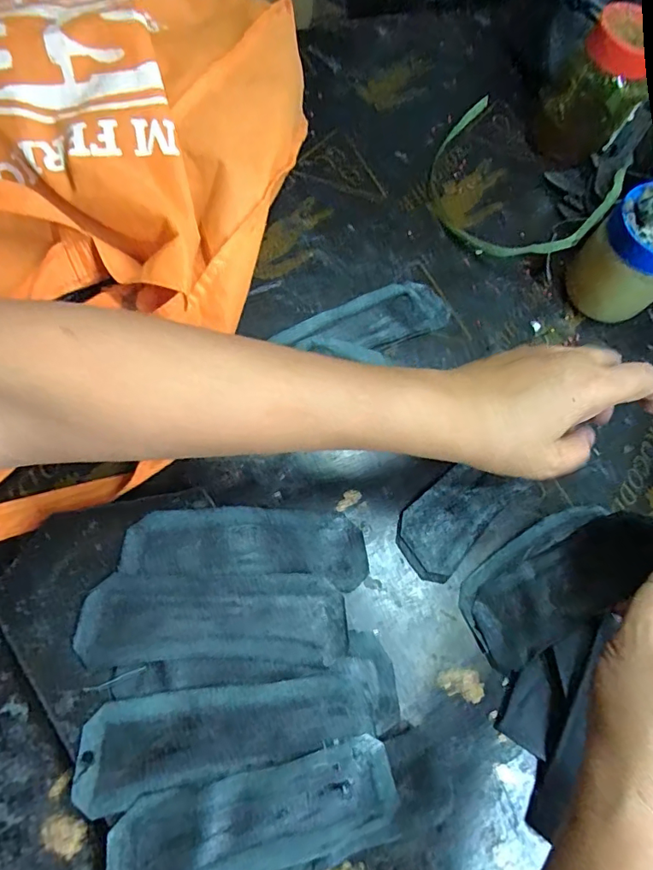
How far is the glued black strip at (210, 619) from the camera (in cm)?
28.2
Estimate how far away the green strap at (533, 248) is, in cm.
45.4
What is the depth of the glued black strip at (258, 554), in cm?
30.8
